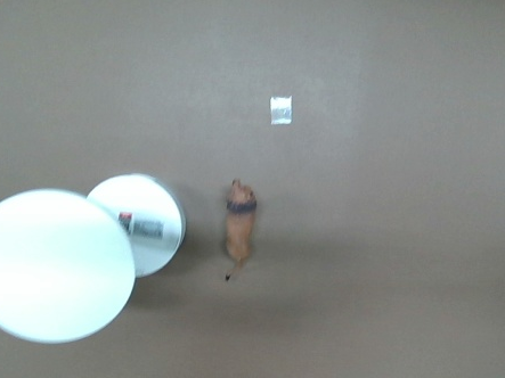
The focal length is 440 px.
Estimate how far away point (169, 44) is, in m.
0.502
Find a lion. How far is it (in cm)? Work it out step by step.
Pixel: (241, 218)
Edges: (225, 229), (253, 230)
Size in the image = √((253 − 225)² + (230 − 229)²) = 28 px
Real size ≈ 3.0 cm
Depth = focal length × real size / size in the image = 440 × 3.0 / 28 = 47.1 cm
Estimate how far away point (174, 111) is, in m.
0.516
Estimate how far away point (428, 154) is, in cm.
53.8
